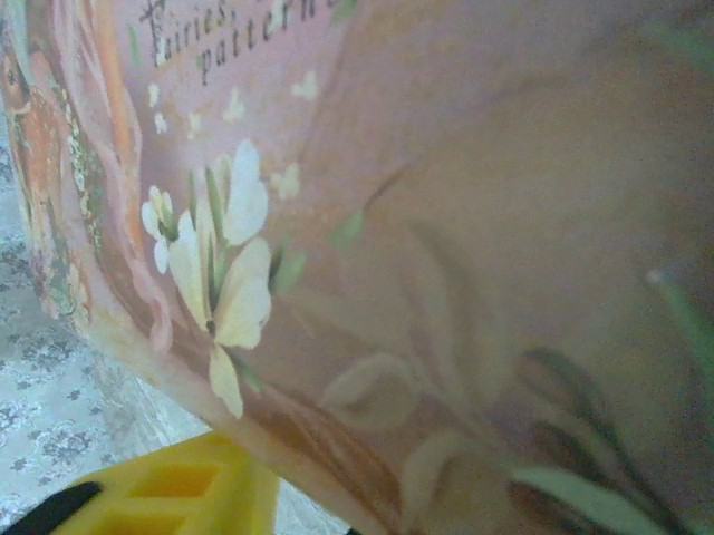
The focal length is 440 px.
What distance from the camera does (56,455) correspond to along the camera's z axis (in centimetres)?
51.7

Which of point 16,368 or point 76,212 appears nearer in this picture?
point 76,212

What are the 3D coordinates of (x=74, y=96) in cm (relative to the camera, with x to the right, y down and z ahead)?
(-5.2, -3.1, 7.9)

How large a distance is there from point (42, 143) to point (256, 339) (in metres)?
0.082

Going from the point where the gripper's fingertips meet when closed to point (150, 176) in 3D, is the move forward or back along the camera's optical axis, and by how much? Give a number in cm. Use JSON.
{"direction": "back", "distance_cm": 3.0}

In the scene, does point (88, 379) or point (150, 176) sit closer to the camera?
point (150, 176)

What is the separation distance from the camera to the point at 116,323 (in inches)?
3.37

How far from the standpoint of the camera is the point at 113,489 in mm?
63

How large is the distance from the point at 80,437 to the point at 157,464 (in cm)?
58.8

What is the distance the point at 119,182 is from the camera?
0.235 ft

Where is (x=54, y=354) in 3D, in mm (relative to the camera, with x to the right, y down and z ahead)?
(-371, 106, 525)

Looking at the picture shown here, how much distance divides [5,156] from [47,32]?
56.8cm

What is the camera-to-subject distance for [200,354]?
0.063 meters

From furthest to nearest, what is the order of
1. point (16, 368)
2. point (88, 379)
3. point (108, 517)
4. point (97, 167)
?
1. point (88, 379)
2. point (16, 368)
3. point (97, 167)
4. point (108, 517)

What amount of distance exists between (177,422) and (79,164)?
282 millimetres

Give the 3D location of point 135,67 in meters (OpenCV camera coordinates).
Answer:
(-0.031, -0.028, 0.060)

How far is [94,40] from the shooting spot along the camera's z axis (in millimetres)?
67

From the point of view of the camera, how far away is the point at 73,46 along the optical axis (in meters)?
0.074

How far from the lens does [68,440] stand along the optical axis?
0.527 meters

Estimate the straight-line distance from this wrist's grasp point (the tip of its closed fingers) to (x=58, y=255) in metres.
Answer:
0.086

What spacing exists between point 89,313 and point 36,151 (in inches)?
1.66

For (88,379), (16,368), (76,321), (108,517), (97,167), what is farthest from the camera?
(88,379)

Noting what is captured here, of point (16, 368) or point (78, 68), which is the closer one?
point (78, 68)

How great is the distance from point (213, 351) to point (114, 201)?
35 mm

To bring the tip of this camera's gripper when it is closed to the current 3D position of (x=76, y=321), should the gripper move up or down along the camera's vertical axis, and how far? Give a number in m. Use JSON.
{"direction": "up", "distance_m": 0.022}

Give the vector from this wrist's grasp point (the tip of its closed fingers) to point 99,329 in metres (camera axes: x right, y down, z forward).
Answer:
(-0.057, -0.022, 0.000)

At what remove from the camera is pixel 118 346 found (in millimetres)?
87
